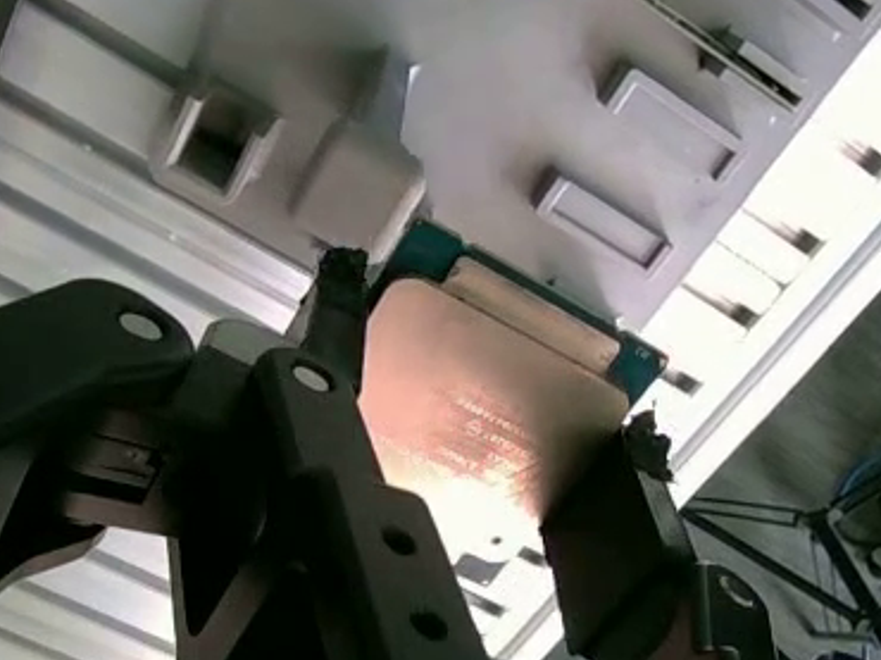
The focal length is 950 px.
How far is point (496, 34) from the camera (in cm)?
35.3
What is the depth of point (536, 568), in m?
0.49
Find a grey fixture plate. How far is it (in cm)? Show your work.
Position in the image: (522, 41)
Edge pixels: (211, 14), (800, 125)
Size in the image = sqrt((800 - 211)**2 + (125 - 14)**2) = 599 px
Physical size ~ 23.1 cm
Distance from the camera = focal length * physical size / size in the image = 950 * 23.1 / 599 = 36.6 cm
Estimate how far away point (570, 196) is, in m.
0.38
